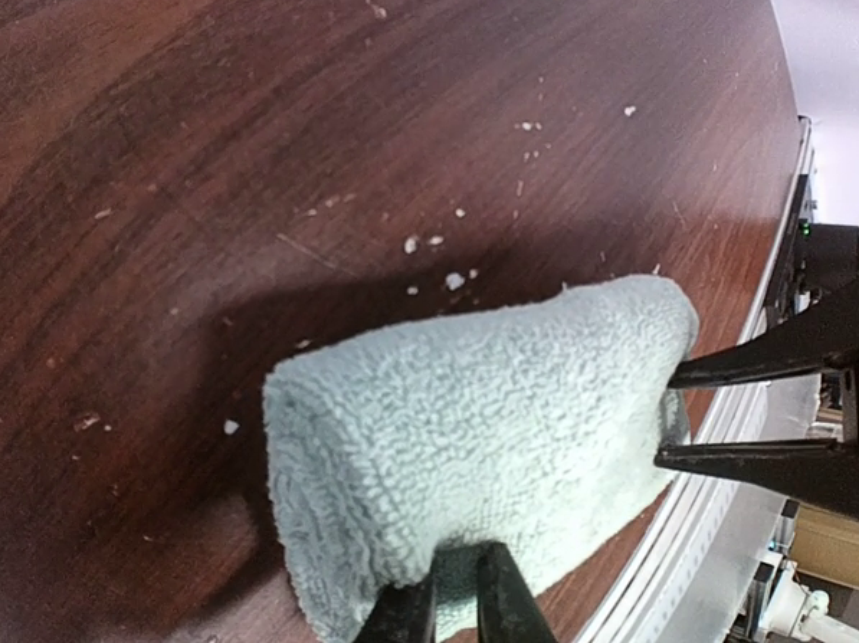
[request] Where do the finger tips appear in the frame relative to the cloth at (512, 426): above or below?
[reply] below
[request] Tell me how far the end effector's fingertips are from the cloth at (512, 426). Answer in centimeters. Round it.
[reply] around 4 cm
